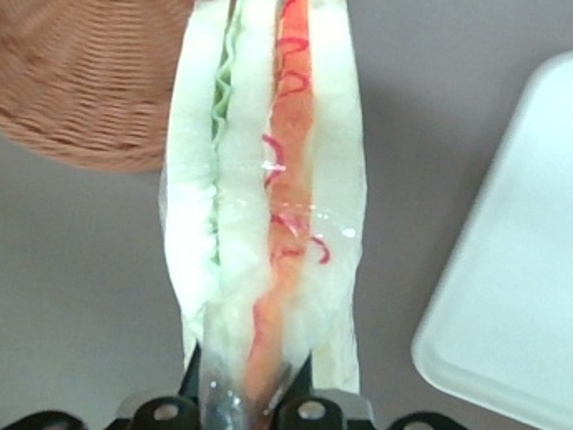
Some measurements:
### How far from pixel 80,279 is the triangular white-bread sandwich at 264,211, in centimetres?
42.3 centimetres

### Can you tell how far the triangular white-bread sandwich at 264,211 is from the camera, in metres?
0.147 metres

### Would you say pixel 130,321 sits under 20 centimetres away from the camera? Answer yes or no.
no

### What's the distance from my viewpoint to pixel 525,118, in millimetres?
416 millimetres

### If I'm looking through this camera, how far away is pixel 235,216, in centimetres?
14.7 centimetres

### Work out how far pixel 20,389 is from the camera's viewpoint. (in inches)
23.1 inches

